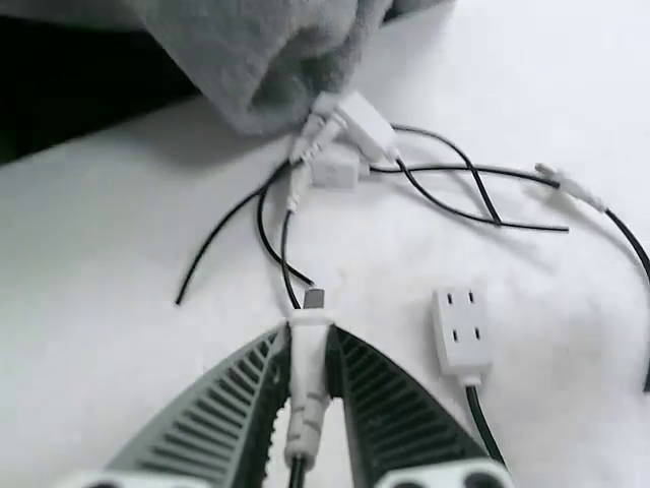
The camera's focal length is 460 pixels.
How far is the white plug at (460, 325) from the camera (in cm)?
23.0
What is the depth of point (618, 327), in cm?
24.7
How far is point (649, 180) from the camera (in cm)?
28.6
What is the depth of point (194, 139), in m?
0.322
